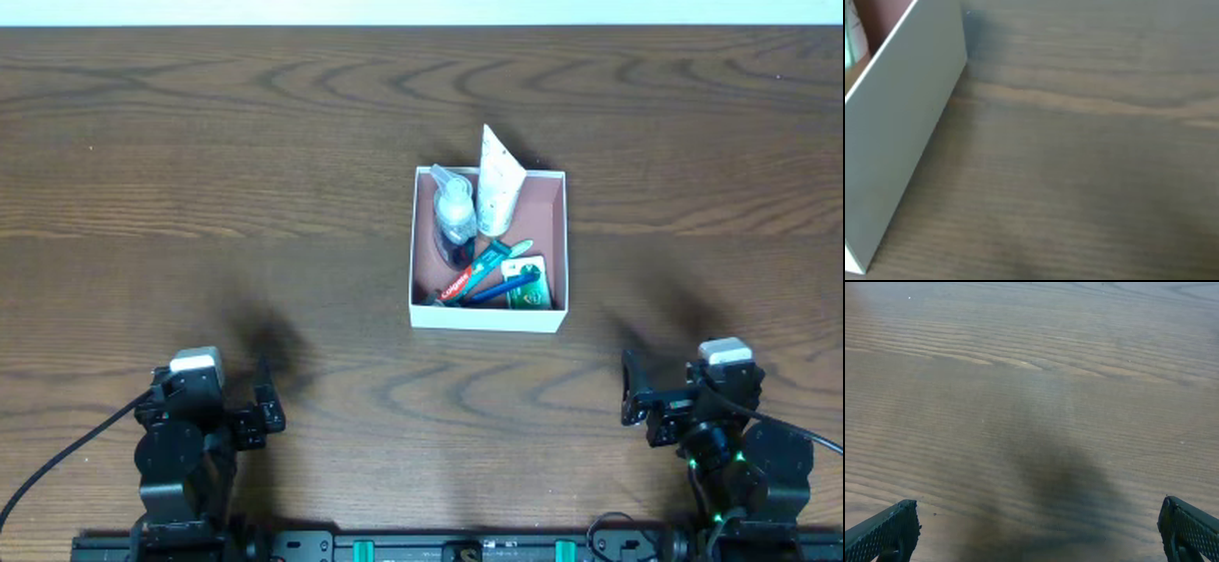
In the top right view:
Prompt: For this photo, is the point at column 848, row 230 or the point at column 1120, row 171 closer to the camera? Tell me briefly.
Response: The closer one is the point at column 848, row 230.

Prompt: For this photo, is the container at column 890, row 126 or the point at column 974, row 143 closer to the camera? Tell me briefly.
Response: The closer one is the container at column 890, row 126.

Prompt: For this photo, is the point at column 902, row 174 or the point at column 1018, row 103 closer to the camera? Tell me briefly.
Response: The closer one is the point at column 902, row 174.

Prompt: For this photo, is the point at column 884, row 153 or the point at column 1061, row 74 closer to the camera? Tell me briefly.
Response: The closer one is the point at column 884, row 153.

